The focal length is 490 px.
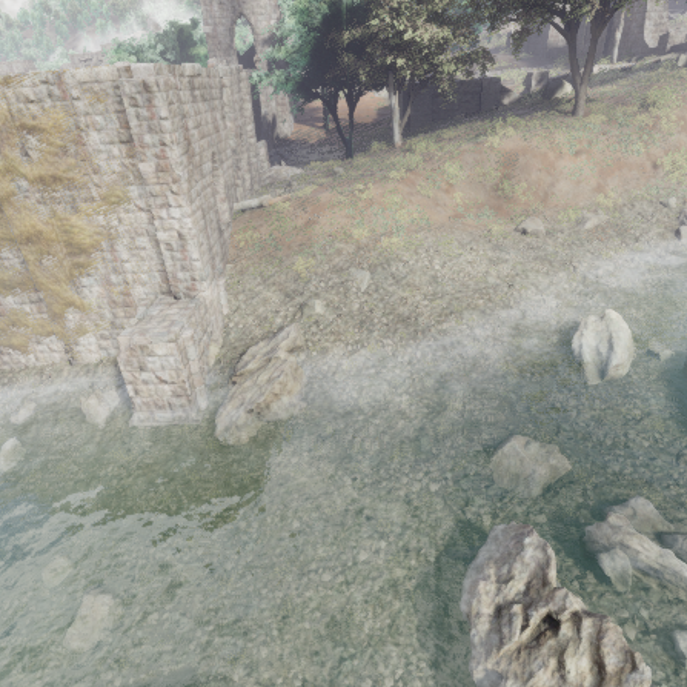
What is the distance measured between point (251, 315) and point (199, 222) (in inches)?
164

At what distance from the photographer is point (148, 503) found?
528 inches

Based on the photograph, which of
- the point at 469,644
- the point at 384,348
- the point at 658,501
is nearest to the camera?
the point at 469,644

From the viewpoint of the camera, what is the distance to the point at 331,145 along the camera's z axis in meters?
40.0

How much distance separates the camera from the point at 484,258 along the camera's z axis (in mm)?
21556

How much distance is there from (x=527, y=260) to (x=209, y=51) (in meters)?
33.3

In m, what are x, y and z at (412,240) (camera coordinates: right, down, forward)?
(2.97, -4.41, 22.20)

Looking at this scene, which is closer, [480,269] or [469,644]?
[469,644]

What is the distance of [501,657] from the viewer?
8059mm

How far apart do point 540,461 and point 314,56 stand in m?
26.8

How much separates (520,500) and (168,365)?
10.7 meters

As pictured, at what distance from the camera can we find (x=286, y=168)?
32829 mm

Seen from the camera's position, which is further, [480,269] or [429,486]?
[480,269]

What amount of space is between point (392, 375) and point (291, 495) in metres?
5.43

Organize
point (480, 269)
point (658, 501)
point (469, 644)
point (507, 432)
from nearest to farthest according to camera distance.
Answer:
1. point (469, 644)
2. point (658, 501)
3. point (507, 432)
4. point (480, 269)

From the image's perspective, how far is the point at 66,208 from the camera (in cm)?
1633

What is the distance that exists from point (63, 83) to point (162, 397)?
32.0 ft

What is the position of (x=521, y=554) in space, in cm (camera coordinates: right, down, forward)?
(343, 410, 944)

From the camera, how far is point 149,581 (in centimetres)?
1134

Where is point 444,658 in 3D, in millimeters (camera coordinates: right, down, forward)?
(1938, 6065, 9123)

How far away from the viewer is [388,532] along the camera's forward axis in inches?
461

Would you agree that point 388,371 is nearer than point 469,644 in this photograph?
No

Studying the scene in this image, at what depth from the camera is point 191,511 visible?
13.0 meters
